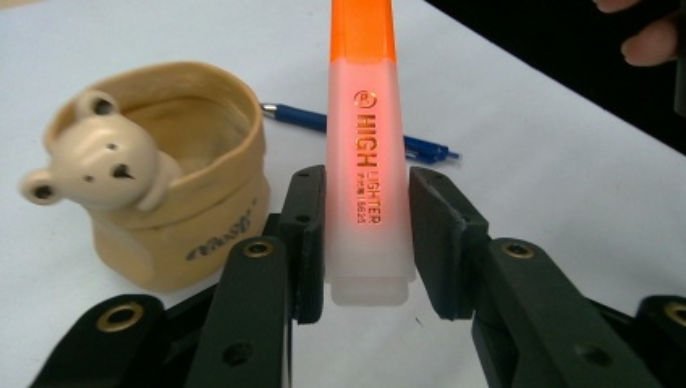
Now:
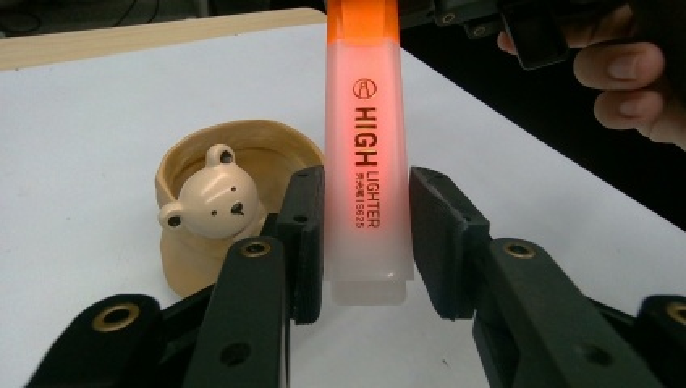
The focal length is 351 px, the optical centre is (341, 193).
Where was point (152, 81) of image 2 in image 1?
[88, 31]
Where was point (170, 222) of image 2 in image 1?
[38, 193]
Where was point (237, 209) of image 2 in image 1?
[118, 171]
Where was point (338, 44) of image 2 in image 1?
moved
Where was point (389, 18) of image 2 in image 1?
moved
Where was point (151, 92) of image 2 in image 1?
[87, 44]
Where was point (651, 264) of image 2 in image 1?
[652, 199]
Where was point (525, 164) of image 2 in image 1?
[516, 97]
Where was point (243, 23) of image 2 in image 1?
out of view
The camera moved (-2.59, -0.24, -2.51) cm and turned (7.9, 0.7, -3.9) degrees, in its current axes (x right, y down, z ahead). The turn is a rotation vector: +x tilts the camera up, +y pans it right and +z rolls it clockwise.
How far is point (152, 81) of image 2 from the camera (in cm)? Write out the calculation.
Same point in image 1: (88, 31)
Lens distortion: small
Corrected for the turn = (88, 31) rotated by (-7.9, -0.7, 3.9) degrees = (105, 70)
Parallax in x = 105 - 152 = -47 px
Pixels from centre = 105 - 341 = -236 px
Depth = (focal length × move right - pixels from centre × move ahead) / parallax = (351 × (-2.59) - (-236) × (-2.51)) / (-47) = (-909.09 - 592.36) / (-47) = -1501.45 / (-47) = 31.9 cm
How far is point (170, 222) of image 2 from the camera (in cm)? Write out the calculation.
Same point in image 1: (38, 193)
Lens distortion: small
Corrected for the turn = (38, 193) rotated by (-7.9, -0.7, 3.9) degrees = (28, 221)
Parallax in x = 28 - 170 = -142 px
Pixels from centre = 28 - 341 = -313 px
Depth = (focal length × move right - pixels from centre × move ahead) / parallax = (351 × (-2.59) - (-313) × (-2.51)) / (-142) = (-909.09 - 785.63) / (-142) = -1694.72 / (-142) = 11.9 cm
